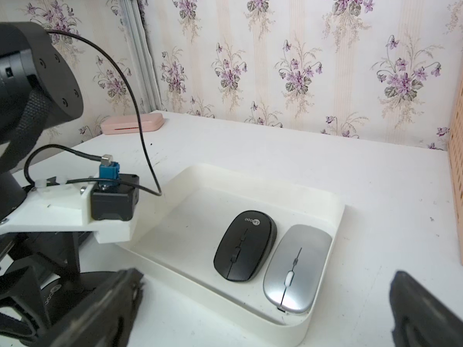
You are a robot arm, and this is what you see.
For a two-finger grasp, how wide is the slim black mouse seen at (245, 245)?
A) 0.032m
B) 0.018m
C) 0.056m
C

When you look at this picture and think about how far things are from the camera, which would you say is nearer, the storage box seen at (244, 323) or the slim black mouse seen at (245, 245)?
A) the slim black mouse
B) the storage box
B

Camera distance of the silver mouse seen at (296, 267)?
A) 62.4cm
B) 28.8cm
B

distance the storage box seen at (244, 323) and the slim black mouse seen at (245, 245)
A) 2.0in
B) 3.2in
B

